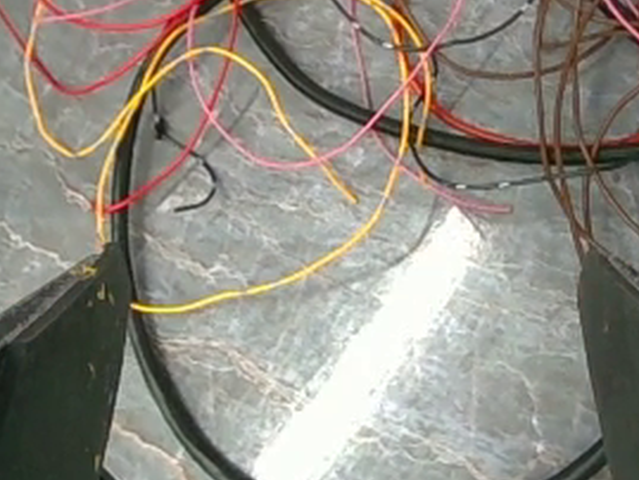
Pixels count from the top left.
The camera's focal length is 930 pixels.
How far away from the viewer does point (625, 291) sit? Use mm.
124mm.
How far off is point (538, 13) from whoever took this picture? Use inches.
11.7in.
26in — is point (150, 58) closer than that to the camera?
Yes.
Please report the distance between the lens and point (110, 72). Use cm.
36.4cm.
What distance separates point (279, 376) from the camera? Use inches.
12.5in.
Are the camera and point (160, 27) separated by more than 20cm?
Yes.
